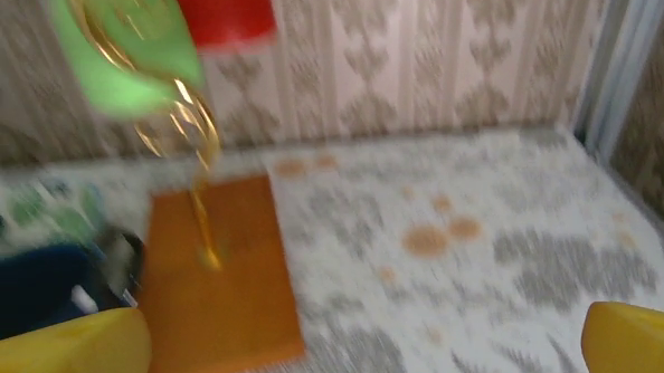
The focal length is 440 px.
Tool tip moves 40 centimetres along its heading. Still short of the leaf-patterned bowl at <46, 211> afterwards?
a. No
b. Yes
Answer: a
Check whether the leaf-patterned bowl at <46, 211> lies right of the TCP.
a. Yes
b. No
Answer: b
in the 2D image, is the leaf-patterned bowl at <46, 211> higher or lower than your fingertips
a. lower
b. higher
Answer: b
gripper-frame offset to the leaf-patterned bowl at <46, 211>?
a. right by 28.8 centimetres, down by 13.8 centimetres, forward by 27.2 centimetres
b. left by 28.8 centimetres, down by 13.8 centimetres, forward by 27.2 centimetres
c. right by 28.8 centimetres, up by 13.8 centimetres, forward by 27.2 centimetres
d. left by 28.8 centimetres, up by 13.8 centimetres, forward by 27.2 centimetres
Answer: b
